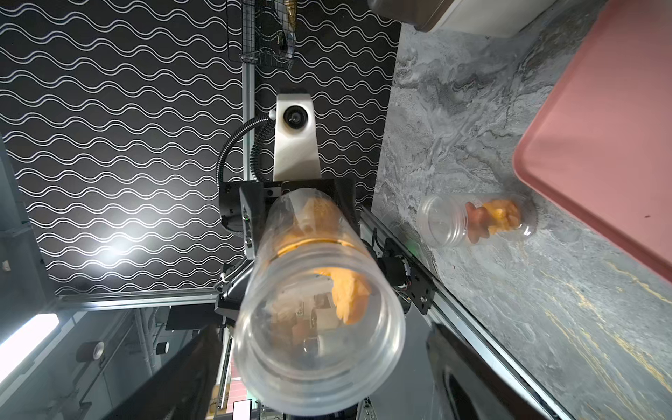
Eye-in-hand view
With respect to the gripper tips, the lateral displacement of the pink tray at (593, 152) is 27.3 centimeters to the right.
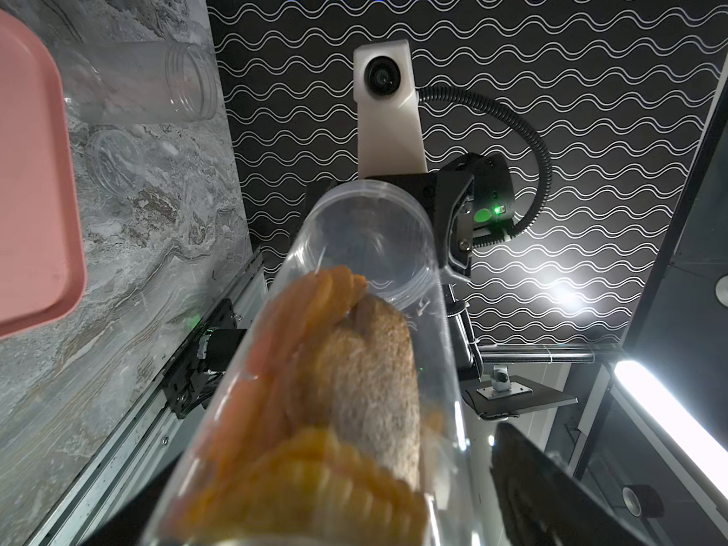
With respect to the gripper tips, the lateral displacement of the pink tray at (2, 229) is 27.0 centimeters to the left.
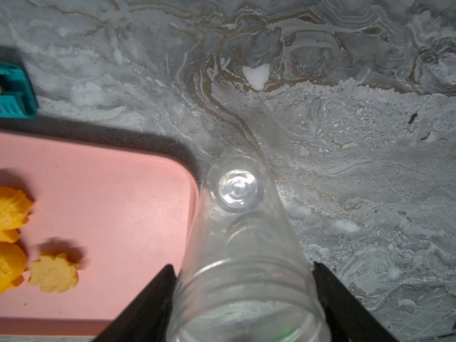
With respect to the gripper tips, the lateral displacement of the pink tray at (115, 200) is 12.0 centimeters to the left.
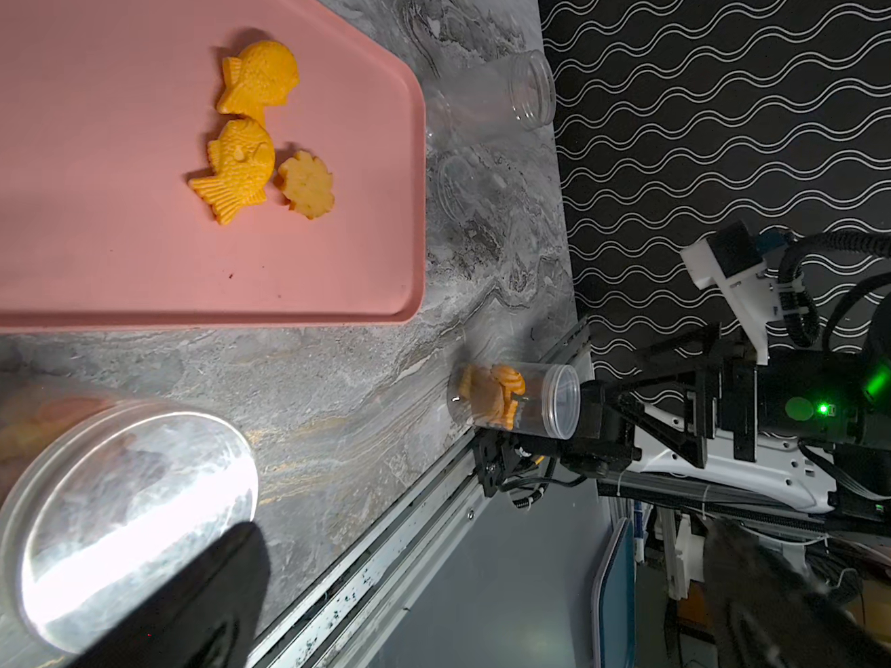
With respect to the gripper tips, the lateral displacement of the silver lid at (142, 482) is 10.1 centimeters to the left.
